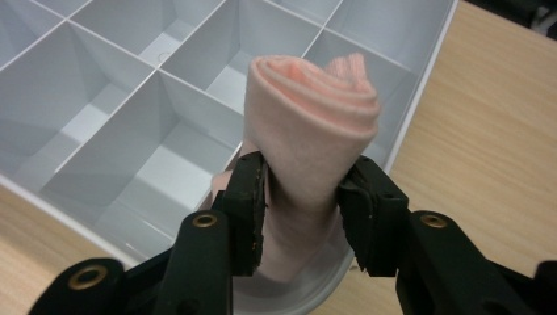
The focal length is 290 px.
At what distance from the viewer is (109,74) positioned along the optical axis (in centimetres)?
19.0

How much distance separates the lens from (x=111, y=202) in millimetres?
171

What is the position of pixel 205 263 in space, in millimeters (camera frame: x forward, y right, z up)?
(53, -14, -20)

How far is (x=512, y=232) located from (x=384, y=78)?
141 millimetres

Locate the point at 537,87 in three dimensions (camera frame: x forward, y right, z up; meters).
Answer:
(0.252, 0.231, 0.062)

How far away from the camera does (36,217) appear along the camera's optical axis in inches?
6.63

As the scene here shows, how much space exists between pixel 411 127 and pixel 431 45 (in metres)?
0.078

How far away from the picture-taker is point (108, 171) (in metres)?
0.156

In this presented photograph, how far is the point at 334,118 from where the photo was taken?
76 millimetres

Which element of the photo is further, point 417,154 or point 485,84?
point 485,84

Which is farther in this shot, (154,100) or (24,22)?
(24,22)

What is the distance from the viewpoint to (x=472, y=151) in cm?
21.8

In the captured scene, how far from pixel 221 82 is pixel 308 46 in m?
0.071

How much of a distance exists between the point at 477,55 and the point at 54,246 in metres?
0.358

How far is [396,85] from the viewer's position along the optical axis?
0.174 metres

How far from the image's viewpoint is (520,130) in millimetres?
231

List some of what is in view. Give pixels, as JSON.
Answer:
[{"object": "rolled pale pink cloth", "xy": [315, 124]}]

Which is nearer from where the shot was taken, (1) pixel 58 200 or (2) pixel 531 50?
(1) pixel 58 200
